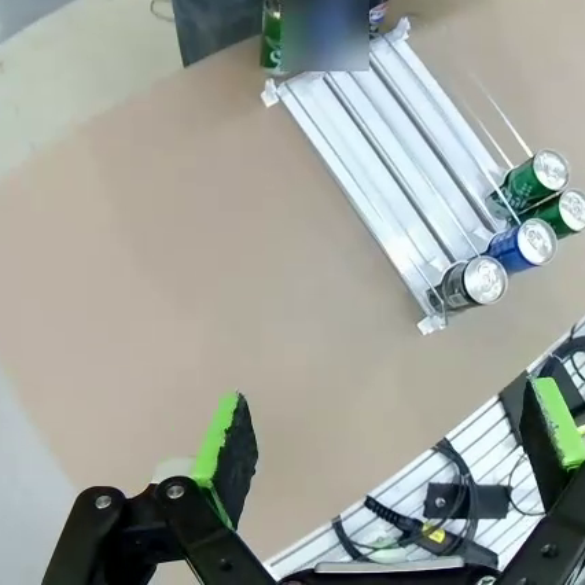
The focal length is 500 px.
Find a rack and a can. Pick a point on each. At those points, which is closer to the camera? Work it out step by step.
Rack: pixel (400, 148), depth ≈ 66.0 cm
Can: pixel (525, 247), depth ≈ 52.1 cm
Depths: 52.1 < 66.0
Closer to the camera: can
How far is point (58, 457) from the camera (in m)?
0.509
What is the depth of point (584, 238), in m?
0.707
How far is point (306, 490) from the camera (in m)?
0.566
